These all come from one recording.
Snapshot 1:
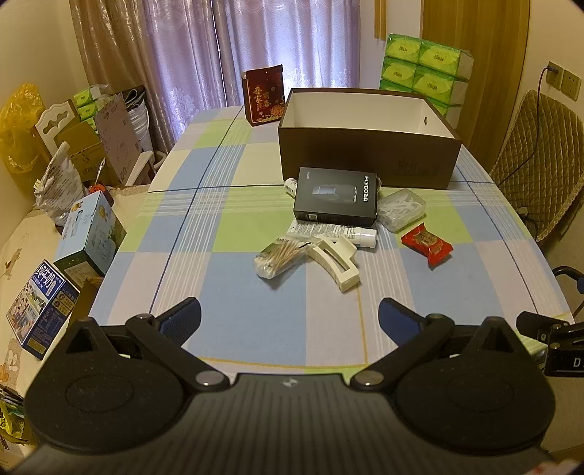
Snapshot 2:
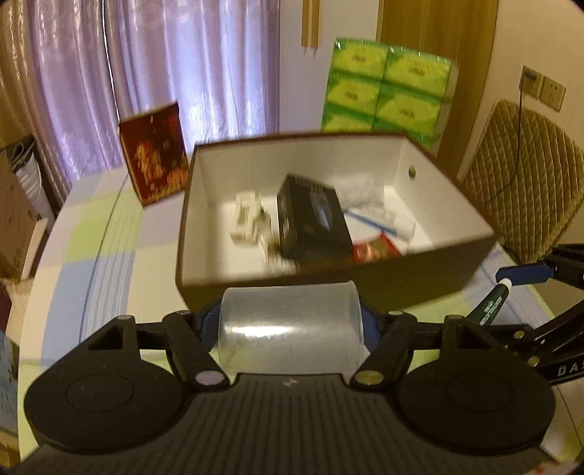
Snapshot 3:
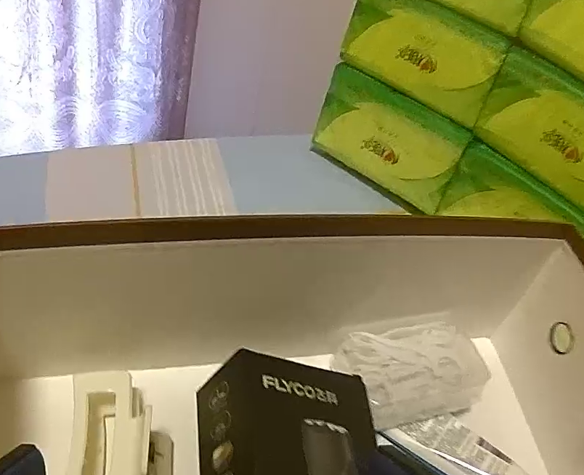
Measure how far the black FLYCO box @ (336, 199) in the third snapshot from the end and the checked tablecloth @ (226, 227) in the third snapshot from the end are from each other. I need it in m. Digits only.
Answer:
0.191
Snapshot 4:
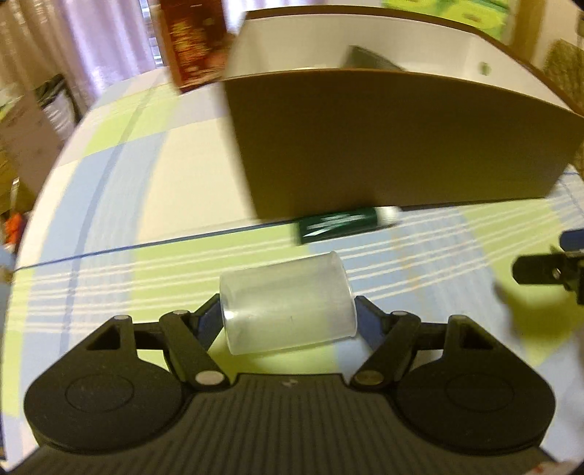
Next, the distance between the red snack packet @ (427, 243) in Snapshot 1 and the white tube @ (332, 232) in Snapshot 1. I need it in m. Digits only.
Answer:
0.147
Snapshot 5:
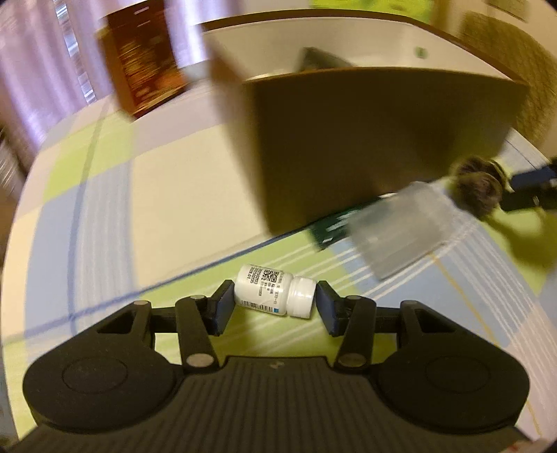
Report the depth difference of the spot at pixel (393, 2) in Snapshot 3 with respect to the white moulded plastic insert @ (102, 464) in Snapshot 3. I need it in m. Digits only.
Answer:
0.187
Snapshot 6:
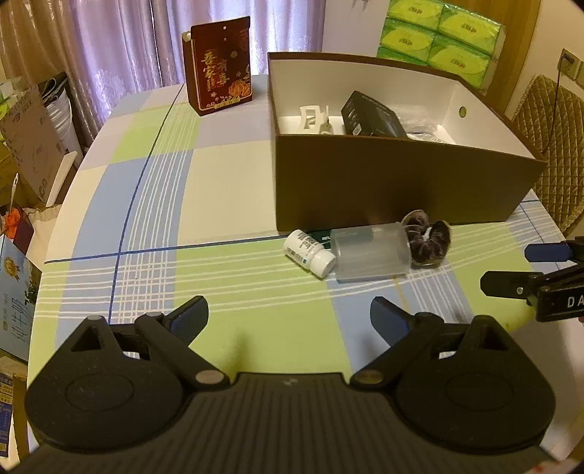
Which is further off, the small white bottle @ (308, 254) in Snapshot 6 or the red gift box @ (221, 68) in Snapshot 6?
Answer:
red gift box
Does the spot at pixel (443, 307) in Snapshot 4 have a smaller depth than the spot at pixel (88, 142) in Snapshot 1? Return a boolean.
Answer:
true
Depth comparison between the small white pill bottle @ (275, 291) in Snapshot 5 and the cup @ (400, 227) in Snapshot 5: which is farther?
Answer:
cup
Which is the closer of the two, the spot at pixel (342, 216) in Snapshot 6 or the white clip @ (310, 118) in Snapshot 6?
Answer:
spot at pixel (342, 216) in Snapshot 6
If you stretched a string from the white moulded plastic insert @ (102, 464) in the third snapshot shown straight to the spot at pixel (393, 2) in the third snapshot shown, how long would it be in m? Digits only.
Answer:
0.394
